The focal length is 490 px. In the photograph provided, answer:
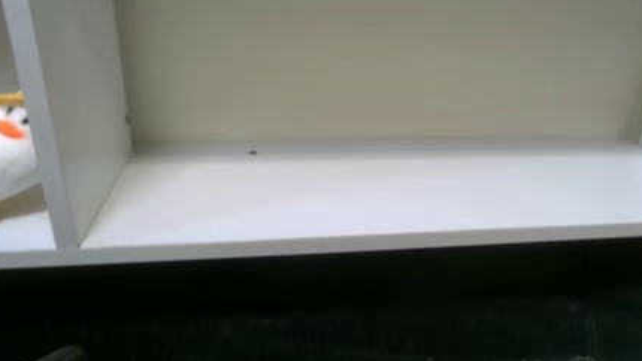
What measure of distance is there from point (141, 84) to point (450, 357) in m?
0.355

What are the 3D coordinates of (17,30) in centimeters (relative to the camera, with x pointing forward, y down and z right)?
(24.9, -7.5, -15.2)

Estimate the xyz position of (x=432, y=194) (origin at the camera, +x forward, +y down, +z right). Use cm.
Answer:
(38.6, 1.2, 8.8)

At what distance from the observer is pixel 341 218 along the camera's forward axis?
34.1 cm

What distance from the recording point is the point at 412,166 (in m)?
0.441

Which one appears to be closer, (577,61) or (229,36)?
(229,36)

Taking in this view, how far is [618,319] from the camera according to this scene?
1.259 ft

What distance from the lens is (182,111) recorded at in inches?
18.66

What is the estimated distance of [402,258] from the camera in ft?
1.506

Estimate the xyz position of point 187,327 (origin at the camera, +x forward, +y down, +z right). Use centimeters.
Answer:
(36.2, 11.1, -10.0)

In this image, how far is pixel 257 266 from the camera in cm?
44.0

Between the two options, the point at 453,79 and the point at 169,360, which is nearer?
the point at 169,360

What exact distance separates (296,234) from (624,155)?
381mm

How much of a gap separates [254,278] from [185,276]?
0.060 metres

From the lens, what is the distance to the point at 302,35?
45.9 cm

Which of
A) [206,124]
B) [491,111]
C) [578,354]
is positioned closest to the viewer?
[578,354]

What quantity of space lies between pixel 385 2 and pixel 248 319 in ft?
1.005

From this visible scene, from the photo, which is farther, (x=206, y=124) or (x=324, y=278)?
(x=206, y=124)

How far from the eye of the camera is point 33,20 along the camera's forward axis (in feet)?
0.822

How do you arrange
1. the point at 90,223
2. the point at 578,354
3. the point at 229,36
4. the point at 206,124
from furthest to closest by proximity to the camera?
the point at 206,124, the point at 229,36, the point at 578,354, the point at 90,223

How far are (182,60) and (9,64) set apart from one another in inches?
5.78

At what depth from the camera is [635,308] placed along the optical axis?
39.9 centimetres

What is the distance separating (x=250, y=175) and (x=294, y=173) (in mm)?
38
